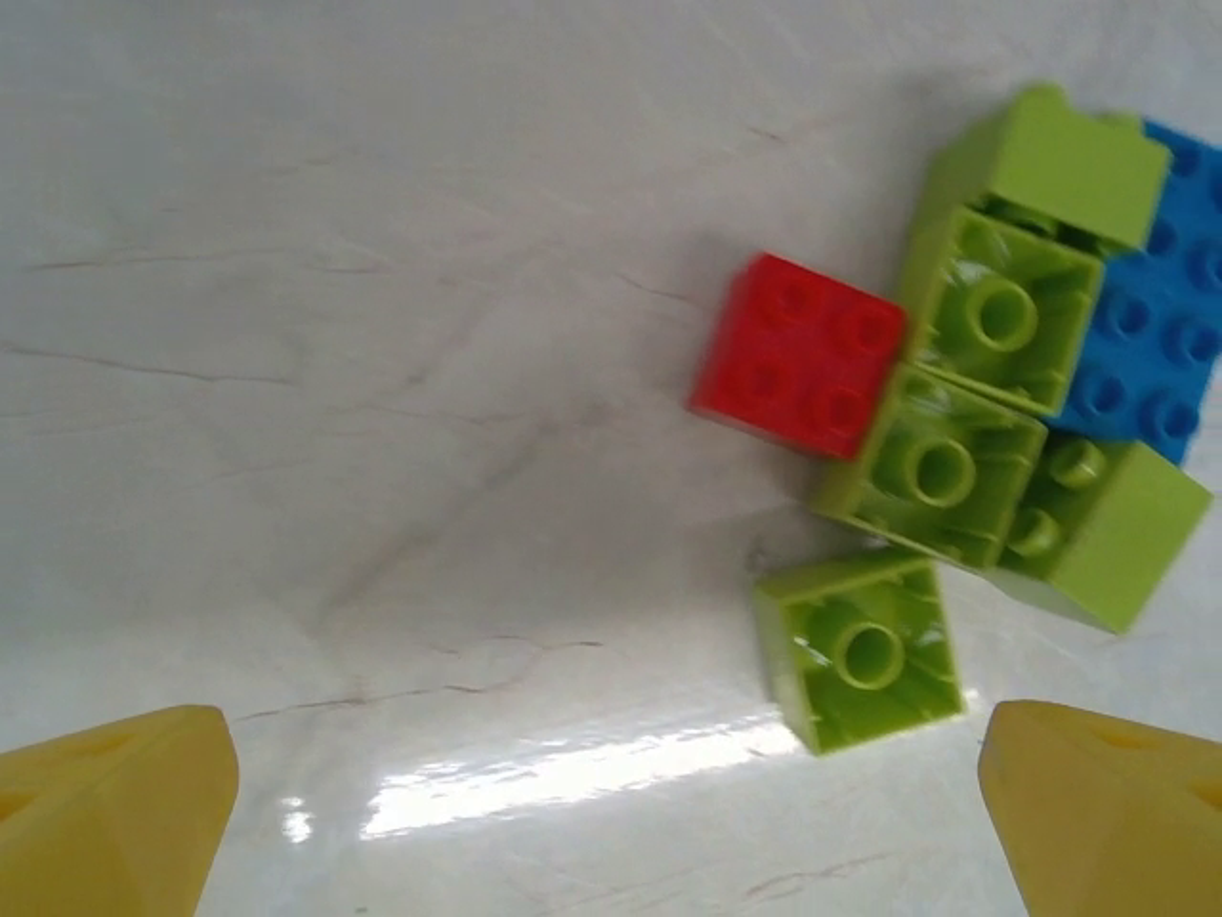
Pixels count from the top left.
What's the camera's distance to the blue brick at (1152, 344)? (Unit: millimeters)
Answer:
147 millimeters
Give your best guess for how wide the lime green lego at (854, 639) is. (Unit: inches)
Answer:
1.4 inches
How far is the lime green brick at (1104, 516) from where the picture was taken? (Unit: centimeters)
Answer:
13.6 centimeters
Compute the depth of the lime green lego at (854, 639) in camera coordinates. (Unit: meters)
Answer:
0.146 meters
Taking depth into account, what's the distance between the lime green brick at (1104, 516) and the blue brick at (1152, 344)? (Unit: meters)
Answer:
0.039 meters
